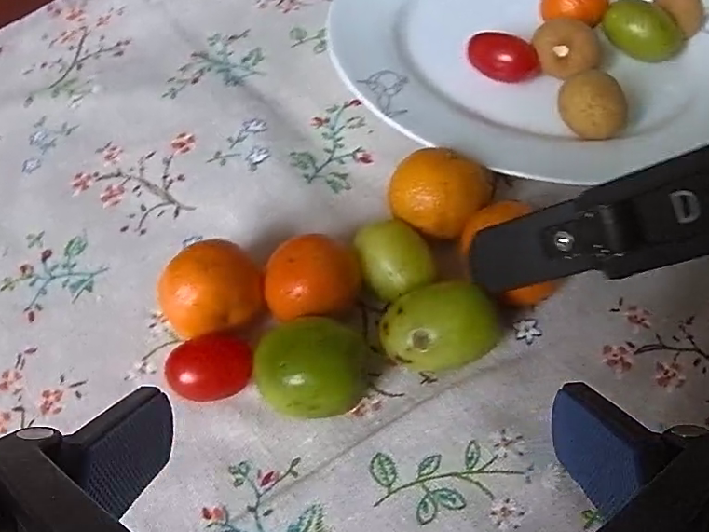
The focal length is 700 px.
Which way must the camera pan, left or right, for the red tomato-like fruit @ (206, 368) to arrive at the middle of the frame?
Options: right | left
left

If this photo were flipped vertically, which side would the red tomato-like fruit @ (206, 368) be on, left or right?
Options: left | right
left

